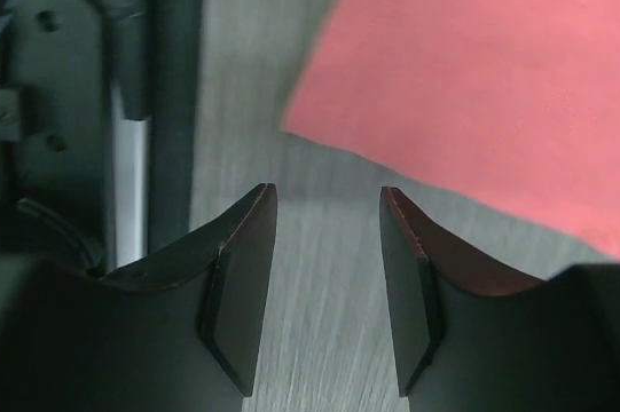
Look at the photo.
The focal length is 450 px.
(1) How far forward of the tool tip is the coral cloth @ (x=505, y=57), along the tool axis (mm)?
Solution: Estimated 45 millimeters.
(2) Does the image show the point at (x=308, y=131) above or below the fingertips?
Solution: In the image, the point at (x=308, y=131) is above the fingertips.
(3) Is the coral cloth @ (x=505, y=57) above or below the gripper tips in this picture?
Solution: The coral cloth @ (x=505, y=57) appears above the gripper tips in the picture.
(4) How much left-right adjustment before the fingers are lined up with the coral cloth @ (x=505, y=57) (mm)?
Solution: 65 millimeters to the right, more or less.
